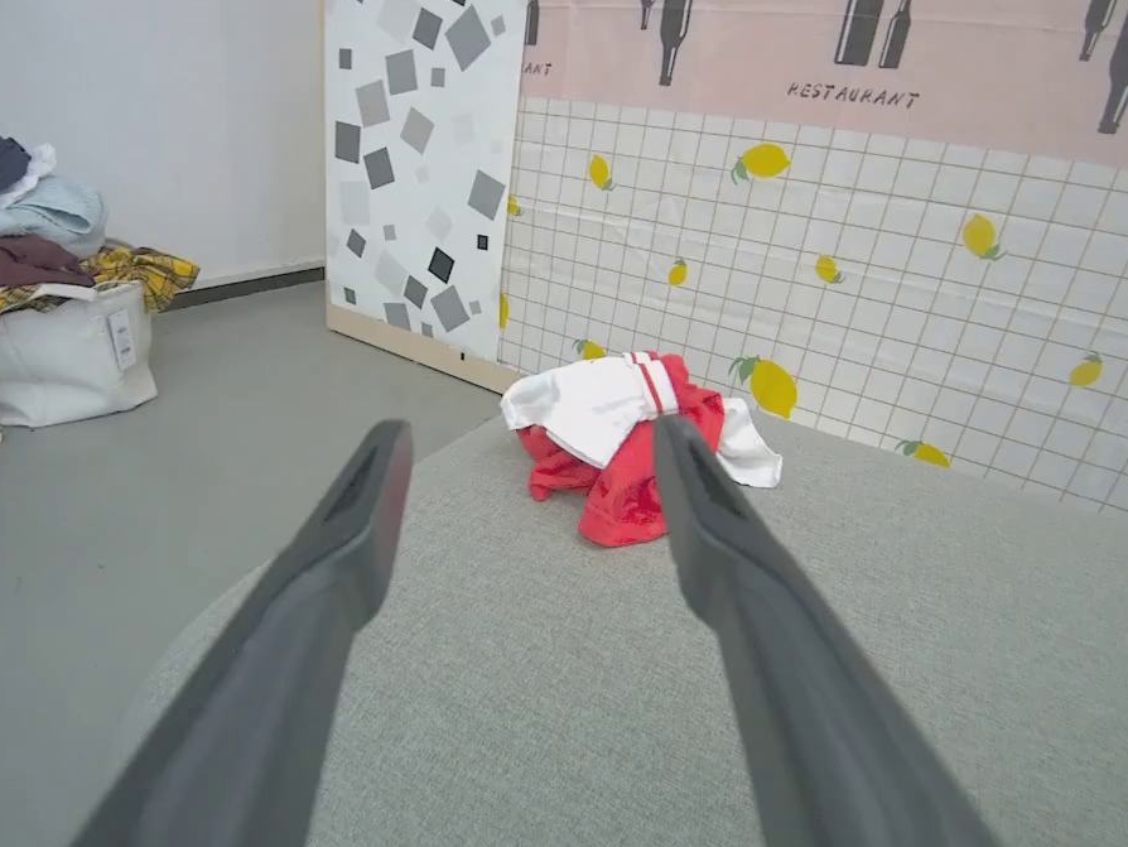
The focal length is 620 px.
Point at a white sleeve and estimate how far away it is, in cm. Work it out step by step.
Pixel: (748, 461)
Edges: (724, 420), (768, 488)
Span in pixels = √((768 − 724)² + (488 − 420)²) = 81 px
Actual span ≈ 5.9 cm
Distance from the camera = focal length × actual span ÷ span in pixels = 620 × 5.9 ÷ 81 = 45.2 cm
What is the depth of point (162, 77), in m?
1.471
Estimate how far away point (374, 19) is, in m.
1.258
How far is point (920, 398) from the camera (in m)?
0.930
